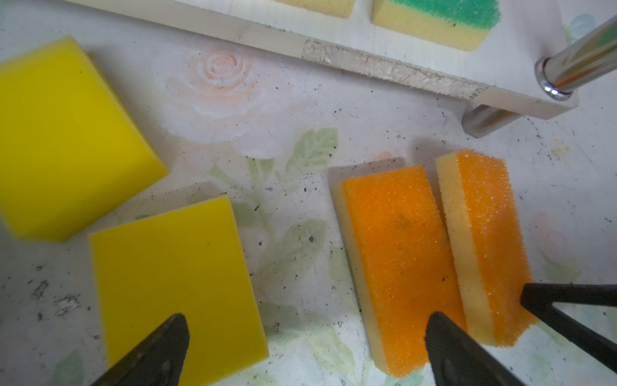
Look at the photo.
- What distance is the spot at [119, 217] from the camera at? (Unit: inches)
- 6.0 in.
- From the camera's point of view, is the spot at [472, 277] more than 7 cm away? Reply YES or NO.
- YES.
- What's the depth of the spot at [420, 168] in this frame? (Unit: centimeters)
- 18.4 cm.
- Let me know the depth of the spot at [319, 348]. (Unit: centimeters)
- 16.1 cm.
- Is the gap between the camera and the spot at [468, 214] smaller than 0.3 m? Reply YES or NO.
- YES.
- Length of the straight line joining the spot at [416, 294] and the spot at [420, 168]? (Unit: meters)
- 0.084 m.
